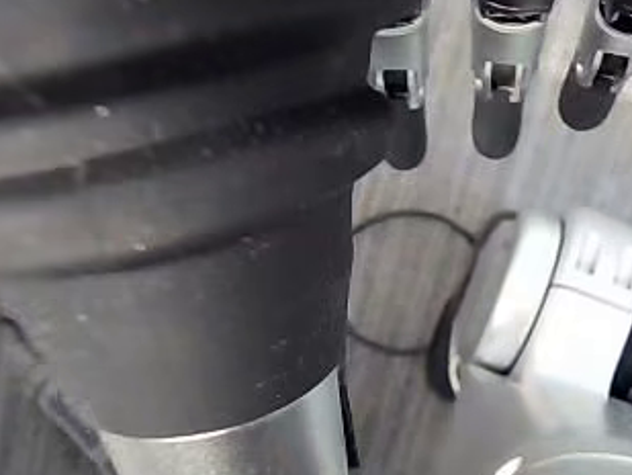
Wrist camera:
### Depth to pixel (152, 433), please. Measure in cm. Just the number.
6.7

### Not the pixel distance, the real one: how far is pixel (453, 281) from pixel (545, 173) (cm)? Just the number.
13.4

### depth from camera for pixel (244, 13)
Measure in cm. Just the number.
5.0

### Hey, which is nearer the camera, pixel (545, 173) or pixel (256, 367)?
pixel (256, 367)

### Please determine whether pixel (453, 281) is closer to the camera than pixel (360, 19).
No.

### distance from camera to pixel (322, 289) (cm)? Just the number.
6.4

